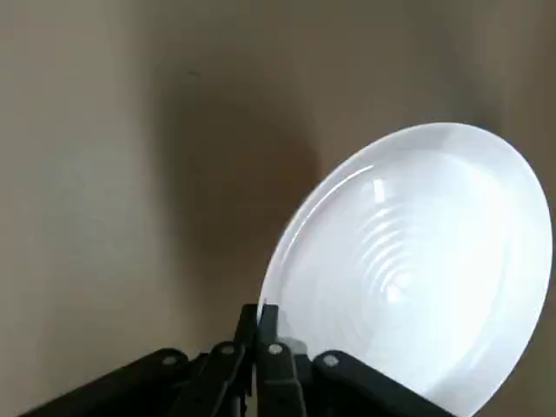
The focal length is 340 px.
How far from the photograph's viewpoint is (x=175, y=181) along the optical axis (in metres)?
0.268

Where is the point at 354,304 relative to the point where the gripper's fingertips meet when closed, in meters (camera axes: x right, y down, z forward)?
(0.046, -0.005, 0.013)

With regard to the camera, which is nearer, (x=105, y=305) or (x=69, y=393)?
(x=69, y=393)

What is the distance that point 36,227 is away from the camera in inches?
10.32

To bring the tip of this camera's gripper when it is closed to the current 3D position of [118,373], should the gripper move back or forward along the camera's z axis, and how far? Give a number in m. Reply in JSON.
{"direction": "back", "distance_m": 0.059}

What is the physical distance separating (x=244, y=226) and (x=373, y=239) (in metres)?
0.145

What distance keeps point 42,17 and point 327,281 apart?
0.249 metres

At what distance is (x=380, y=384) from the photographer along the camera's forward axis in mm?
90

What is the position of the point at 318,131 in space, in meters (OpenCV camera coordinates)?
(0.031, -0.066, 0.273)

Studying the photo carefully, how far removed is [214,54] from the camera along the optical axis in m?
0.243

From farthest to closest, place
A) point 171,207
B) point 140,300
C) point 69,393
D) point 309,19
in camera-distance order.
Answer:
point 140,300
point 171,207
point 309,19
point 69,393

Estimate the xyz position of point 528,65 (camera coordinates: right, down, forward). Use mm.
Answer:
(211, -125, 282)

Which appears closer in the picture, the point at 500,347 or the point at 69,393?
the point at 69,393

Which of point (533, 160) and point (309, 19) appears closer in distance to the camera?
point (309, 19)

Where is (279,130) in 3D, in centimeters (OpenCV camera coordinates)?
(0.0, -6.6, 26.8)

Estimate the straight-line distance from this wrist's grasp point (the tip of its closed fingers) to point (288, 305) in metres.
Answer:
0.015

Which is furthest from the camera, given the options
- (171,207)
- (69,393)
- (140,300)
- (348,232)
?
(140,300)

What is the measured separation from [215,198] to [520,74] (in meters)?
0.279

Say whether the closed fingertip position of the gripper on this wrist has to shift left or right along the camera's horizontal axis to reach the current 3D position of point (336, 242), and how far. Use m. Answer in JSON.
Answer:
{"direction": "right", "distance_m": 0.035}

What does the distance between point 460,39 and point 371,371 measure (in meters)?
0.278

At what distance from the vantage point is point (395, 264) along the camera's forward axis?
0.172 metres

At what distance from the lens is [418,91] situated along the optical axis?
0.275 metres

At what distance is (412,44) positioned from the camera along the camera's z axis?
263 millimetres

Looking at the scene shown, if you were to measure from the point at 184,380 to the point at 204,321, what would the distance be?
24.0 cm

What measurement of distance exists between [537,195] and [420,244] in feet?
0.227

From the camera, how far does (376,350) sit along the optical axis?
17.9 centimetres

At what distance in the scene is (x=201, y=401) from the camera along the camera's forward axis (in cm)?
7.7
